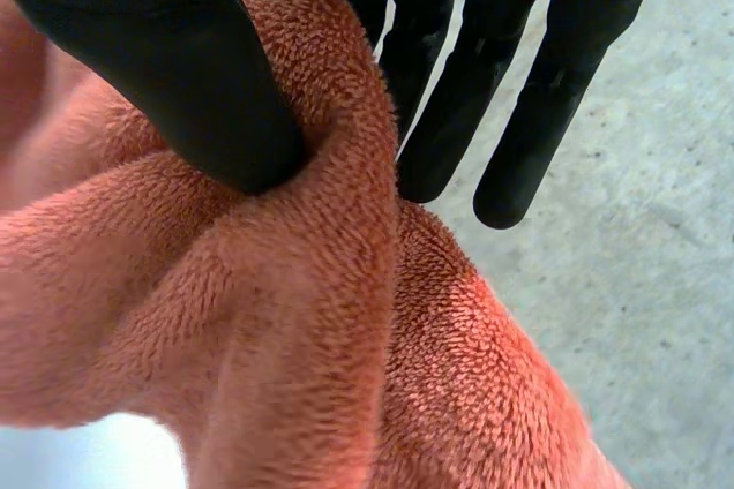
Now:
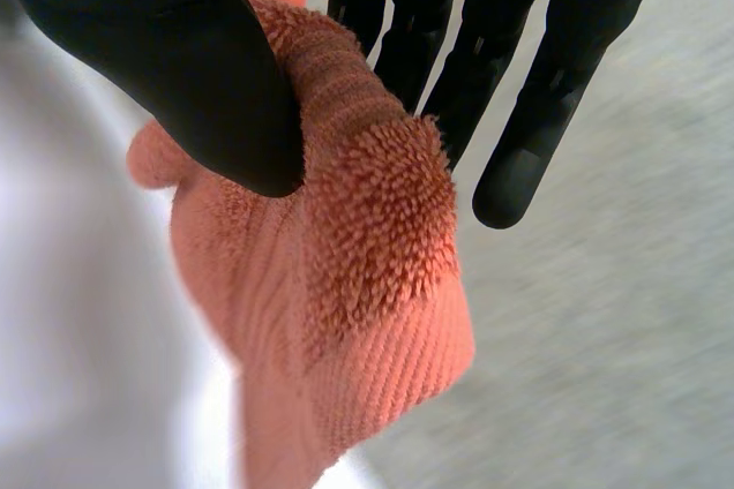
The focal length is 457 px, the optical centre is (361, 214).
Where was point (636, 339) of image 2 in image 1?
[661, 440]
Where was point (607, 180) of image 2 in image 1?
[612, 281]
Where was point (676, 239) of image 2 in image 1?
[688, 336]
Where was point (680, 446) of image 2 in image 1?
out of view
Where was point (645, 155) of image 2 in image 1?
[646, 254]
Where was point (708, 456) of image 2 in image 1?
out of view
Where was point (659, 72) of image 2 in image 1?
[650, 171]
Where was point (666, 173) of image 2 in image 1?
[669, 270]
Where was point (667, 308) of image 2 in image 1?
[688, 407]
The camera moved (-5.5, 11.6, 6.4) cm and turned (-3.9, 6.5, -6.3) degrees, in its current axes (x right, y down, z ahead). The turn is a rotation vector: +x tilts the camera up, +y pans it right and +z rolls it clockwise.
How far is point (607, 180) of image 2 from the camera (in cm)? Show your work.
Same point in image 1: (612, 281)
Lens distortion: small
Corrected for the turn = (612, 281) rotated by (3.9, -6.5, 6.3) degrees = (540, 270)
Shift in y = 270 - 180 = 90 px
Pixels from centre = 270 - 214 = 56 px
Depth = (focal length * move down - pixels from centre * move ahead) / shift = (457 * 11.6 - 56 * 6.4) / 90 = (5301.2 - 358.4) / 90 = 4942.8 / 90 = 54.9 cm
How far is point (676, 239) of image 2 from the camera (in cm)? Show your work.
Same point in image 1: (688, 336)
Lens distortion: small
Corrected for the turn = (688, 336) rotated by (3.9, -6.5, 6.3) degrees = (599, 326)
Shift in y = 326 - 239 = 87 px
Pixels from centre = 326 - 214 = 112 px
Depth = (focal length * move down - pixels from centre * move ahead) / shift = (457 * 11.6 - 112 * 6.4) / 87 = (5301.2 - 716.8) / 87 = 4584.4 / 87 = 52.7 cm
